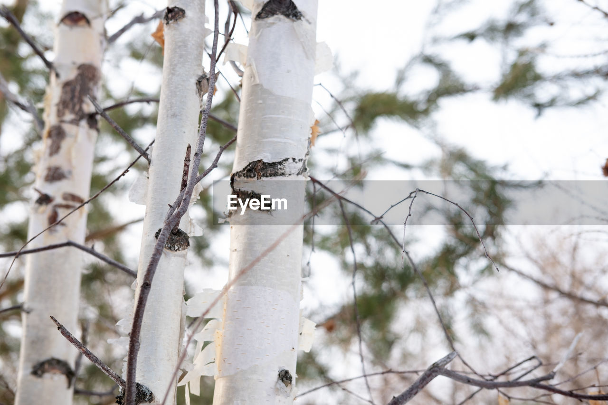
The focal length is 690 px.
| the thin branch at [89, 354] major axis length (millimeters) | 120 |
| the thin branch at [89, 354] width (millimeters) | 9 |
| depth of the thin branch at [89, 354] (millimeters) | 823 |
